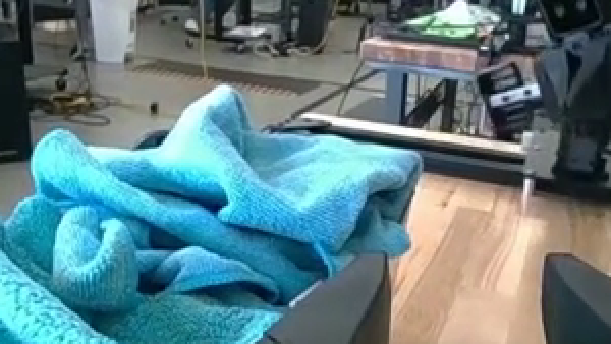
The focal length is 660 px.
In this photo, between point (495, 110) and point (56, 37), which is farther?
point (56, 37)

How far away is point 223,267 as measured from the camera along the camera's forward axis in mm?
297

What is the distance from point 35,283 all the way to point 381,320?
0.672ft

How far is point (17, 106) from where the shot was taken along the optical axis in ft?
11.641

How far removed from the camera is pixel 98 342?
0.239 meters

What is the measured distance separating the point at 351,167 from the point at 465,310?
0.627 ft

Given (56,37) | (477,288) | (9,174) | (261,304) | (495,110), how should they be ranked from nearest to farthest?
1. (261,304)
2. (477,288)
3. (495,110)
4. (9,174)
5. (56,37)

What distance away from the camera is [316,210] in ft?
1.021

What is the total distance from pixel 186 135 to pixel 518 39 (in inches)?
65.69

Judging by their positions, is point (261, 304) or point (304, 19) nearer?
point (261, 304)

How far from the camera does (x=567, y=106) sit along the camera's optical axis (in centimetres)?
48.0

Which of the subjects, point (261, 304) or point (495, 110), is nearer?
point (261, 304)

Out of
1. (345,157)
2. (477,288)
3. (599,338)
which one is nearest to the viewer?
(599,338)

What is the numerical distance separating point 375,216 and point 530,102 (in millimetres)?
252

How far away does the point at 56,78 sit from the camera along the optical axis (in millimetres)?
5001

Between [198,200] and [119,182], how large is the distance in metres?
0.037

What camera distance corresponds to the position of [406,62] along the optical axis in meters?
1.845

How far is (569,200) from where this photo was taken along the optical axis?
2.277 ft

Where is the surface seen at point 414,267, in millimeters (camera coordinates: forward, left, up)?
(539, -91, -79)

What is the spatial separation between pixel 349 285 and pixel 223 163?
0.233 m

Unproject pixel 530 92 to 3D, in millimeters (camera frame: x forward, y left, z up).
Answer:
(540, -191, 68)

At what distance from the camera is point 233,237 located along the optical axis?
32.2 cm

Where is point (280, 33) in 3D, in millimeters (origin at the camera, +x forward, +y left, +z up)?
(5904, 202, 1215)
